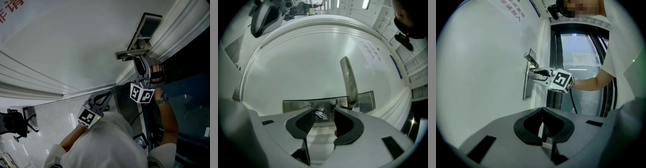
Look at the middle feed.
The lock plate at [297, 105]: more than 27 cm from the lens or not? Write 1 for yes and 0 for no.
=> 0
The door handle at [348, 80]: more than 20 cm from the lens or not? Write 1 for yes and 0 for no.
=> 0
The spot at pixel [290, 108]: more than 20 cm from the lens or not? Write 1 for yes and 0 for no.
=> 0
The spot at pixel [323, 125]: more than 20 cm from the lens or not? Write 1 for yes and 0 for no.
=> 0
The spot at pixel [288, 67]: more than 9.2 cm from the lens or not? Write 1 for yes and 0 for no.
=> 1
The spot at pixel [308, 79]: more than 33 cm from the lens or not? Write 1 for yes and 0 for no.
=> 0
